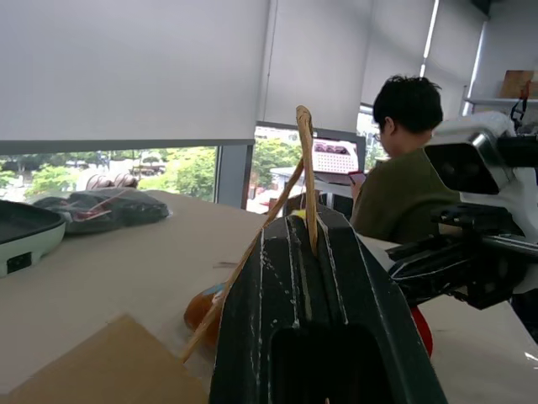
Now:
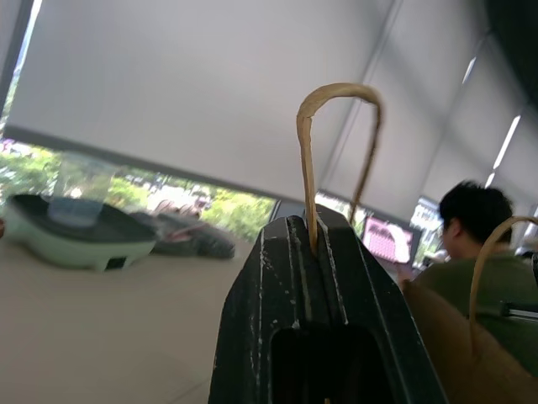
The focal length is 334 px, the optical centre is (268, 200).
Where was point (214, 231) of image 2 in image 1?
[142, 195]
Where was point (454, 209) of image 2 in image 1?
[385, 107]
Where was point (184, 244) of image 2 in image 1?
[103, 219]
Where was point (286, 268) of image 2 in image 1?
on the gripper
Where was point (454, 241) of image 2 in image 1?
[392, 139]
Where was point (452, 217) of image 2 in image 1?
[386, 116]
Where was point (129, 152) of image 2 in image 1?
[21, 136]
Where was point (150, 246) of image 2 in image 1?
[59, 232]
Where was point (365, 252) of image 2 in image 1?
on the gripper
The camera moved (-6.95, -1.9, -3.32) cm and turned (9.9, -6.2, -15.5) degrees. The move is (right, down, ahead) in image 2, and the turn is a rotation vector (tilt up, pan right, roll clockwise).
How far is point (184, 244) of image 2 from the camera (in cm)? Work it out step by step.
Same point in image 1: (103, 219)
Lens distortion: small
With the camera's turn undone = (103, 219) rotated by (-9.9, 6.2, 15.5) degrees = (137, 236)
Parallax in x = 137 - 184 = -47 px
Pixels from centre = 137 - 268 = -131 px
Depth = (focal length · move right - pixels from centre · move ahead) / parallax = (334 · (-6.95) - (-131) · (-3.32)) / (-47) = (-2321.3 - 434.92) / (-47) = -2756.22 / (-47) = 58.6 cm
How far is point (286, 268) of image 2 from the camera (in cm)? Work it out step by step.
Same point in image 1: it moves with the camera, so can't triangulate
Estimated depth ≈ 6.5 cm
